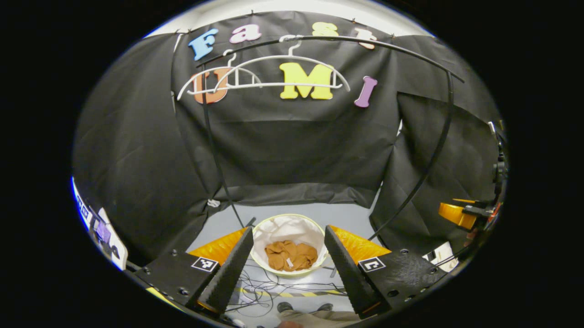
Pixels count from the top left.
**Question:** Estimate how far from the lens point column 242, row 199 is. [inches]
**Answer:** roughly 48.3 inches

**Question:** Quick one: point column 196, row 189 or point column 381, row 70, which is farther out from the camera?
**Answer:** point column 196, row 189

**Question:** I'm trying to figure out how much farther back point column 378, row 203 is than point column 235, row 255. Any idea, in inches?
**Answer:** roughly 35.2 inches

